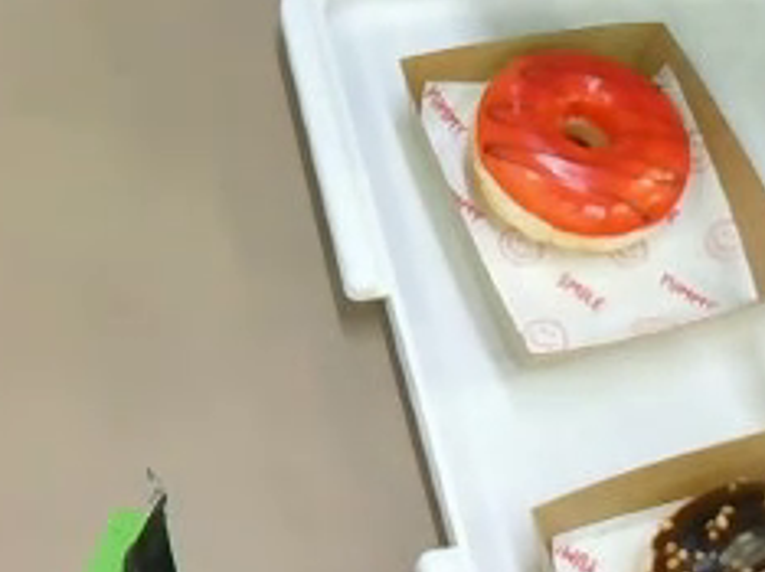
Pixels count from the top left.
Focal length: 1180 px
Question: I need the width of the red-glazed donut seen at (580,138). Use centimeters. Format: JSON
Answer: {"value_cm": 9.0}

